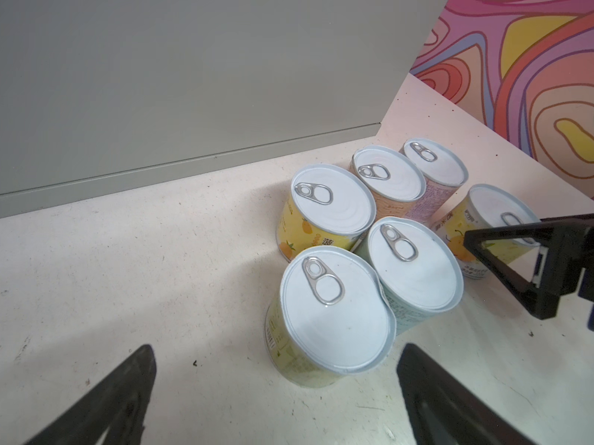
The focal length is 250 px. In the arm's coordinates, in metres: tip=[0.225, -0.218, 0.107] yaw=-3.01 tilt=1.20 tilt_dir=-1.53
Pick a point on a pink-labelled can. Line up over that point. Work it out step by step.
Pink-labelled can: at (441, 165)
Where the gripper would land: (242, 402)
Offset right in the picture ~ 0.199 m
Offset up in the picture ~ 0.198 m
Picture right, in the arm's axes = (cos(yaw), sin(yaw)) = (cos(-3.01), sin(-3.01)) = (-0.991, -0.131)
Picture up, in the arm's axes = (-sin(yaw), cos(yaw)) = (0.131, -0.991)
Move = offset right * picture right + offset up * picture up = 0.199 * (-0.991, -0.131) + 0.198 * (0.131, -0.991) = (-0.171, -0.222) m
Target = tip + move = (0.225, -0.218) + (-0.171, -0.222) = (0.054, -0.440) m
Distance to move = sqrt((-0.171)**2 + (-0.222)**2) = 0.280 m
Lined up before the move (within 0.02 m)? 0.280 >= 0.02, so no
